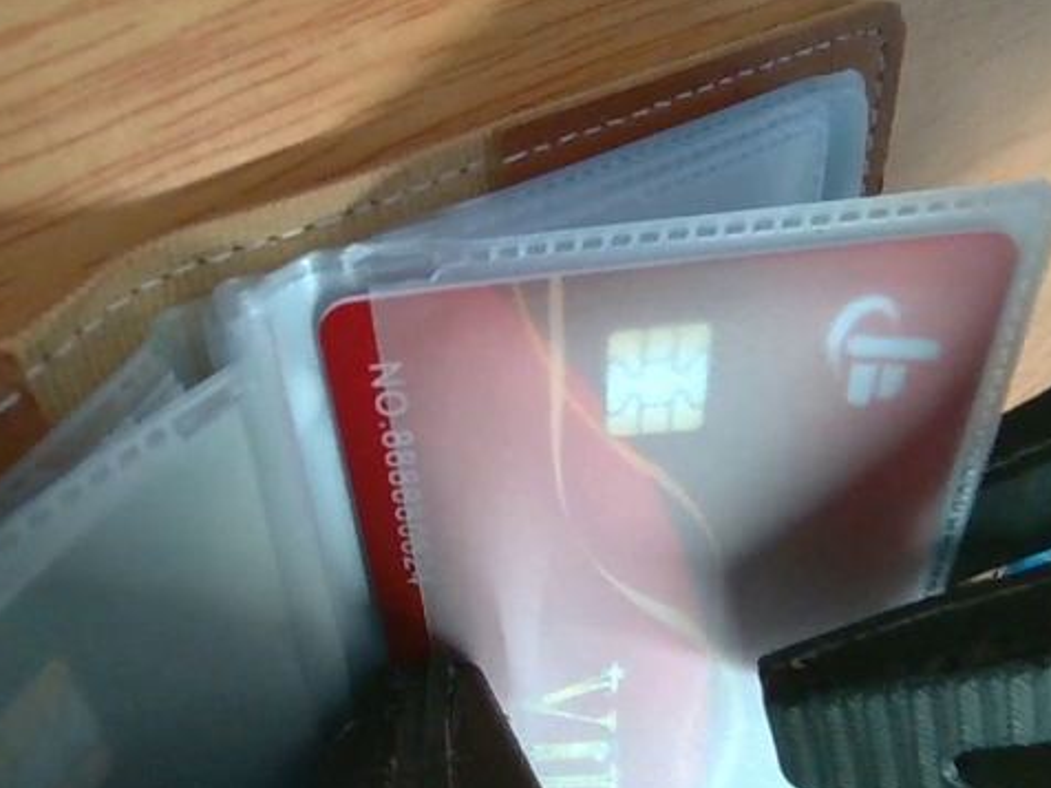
Let's figure out how wide the red VIP card is.
(A) 5.8 in
(B) 2.1 in
(C) 3.5 in
(D) 9.5 in
-> B
Tell me how far into the scene the red VIP card sits, measured from the camera.
(A) 3.1 in
(B) 1.9 in
-> A
